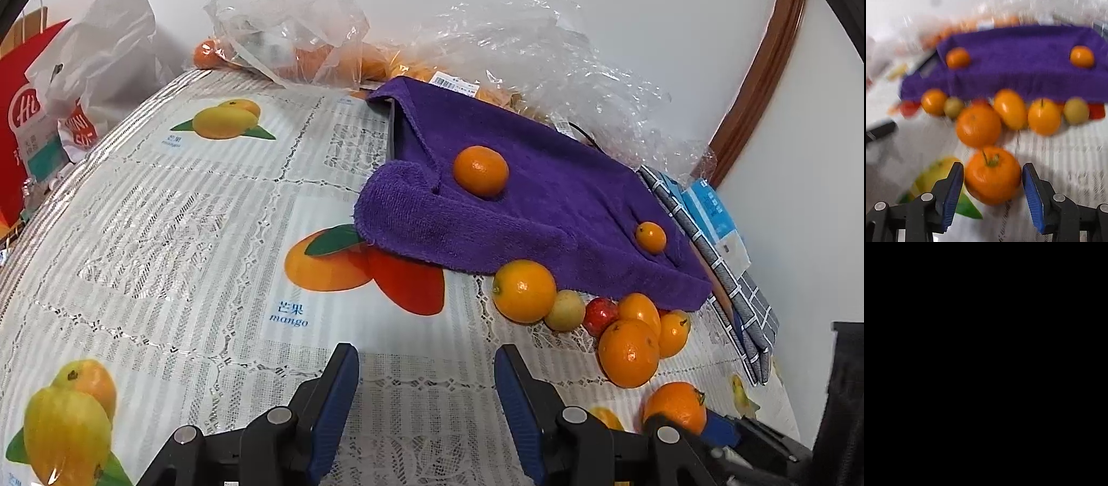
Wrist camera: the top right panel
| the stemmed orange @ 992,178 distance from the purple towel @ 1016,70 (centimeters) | 12 |
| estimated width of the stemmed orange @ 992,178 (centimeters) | 4 |
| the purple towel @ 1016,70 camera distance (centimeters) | 17 |
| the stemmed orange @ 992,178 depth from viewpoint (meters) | 0.10 |
